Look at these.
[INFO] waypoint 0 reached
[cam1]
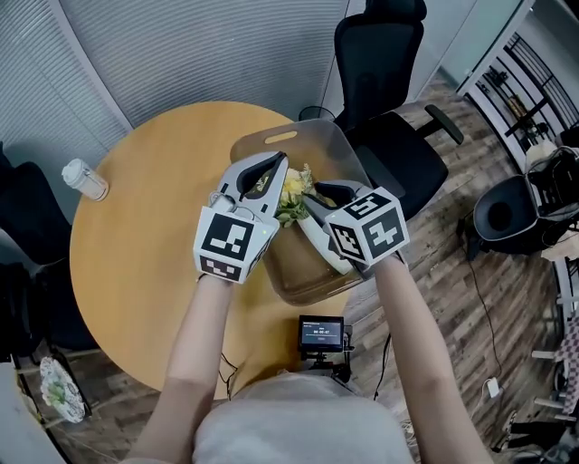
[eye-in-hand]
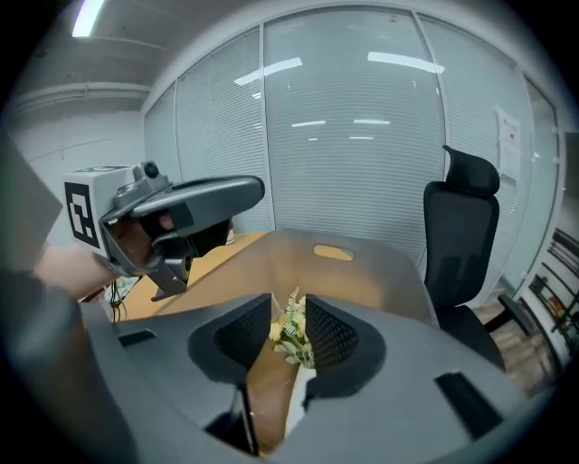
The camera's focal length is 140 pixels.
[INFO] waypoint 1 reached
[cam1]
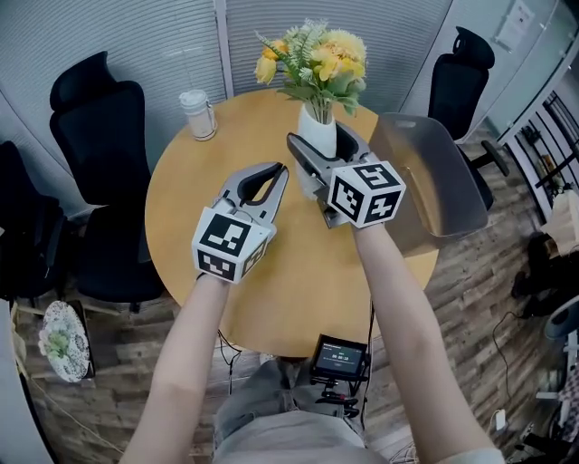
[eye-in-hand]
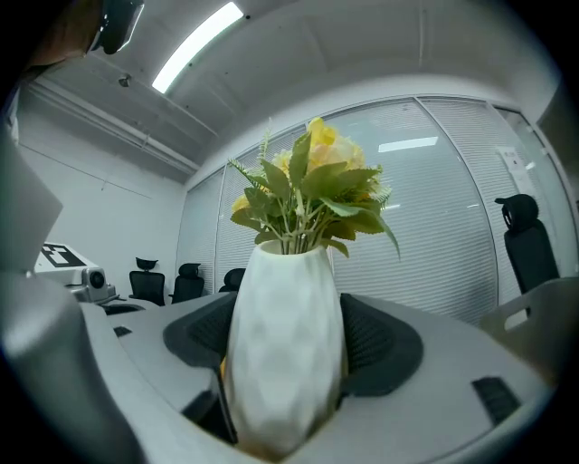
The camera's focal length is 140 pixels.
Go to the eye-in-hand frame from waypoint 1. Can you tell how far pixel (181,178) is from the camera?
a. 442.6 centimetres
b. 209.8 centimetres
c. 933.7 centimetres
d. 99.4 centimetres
b. 209.8 centimetres
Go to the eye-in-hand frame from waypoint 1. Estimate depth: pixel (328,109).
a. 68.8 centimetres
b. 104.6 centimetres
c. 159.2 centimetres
b. 104.6 centimetres
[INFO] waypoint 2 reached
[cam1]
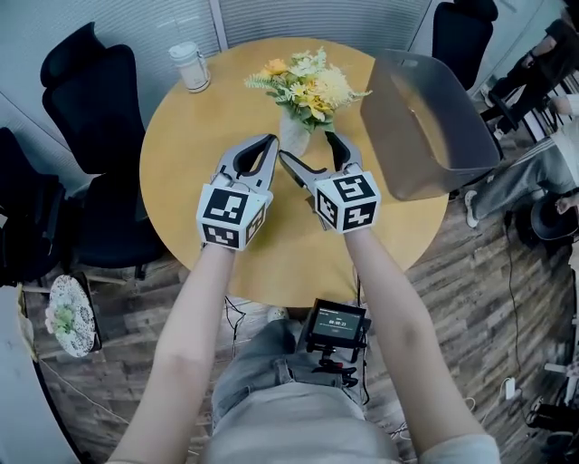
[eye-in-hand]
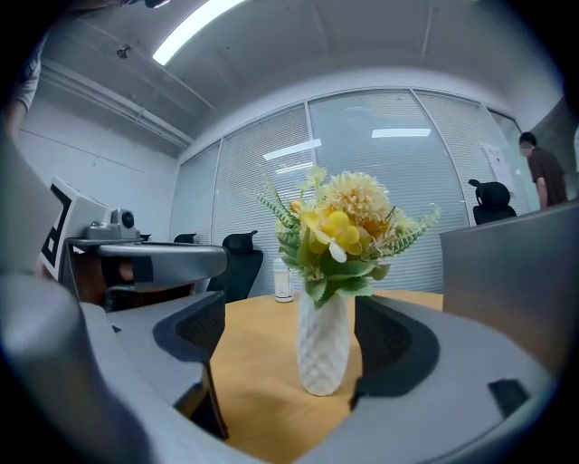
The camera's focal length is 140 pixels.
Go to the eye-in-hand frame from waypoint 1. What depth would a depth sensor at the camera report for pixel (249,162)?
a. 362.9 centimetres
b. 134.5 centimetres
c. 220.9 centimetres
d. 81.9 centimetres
b. 134.5 centimetres
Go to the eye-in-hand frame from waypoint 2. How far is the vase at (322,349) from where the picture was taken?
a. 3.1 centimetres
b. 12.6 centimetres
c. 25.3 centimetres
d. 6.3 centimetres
b. 12.6 centimetres
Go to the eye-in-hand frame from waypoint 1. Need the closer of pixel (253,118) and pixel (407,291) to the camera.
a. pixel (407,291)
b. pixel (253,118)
a. pixel (407,291)
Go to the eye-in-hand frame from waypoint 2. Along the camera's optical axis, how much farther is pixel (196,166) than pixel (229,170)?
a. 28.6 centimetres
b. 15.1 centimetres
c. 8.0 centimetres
a. 28.6 centimetres
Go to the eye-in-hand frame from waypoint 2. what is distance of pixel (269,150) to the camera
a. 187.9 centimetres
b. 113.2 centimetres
b. 113.2 centimetres
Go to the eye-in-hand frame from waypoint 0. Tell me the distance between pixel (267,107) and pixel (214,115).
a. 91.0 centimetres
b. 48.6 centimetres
b. 48.6 centimetres
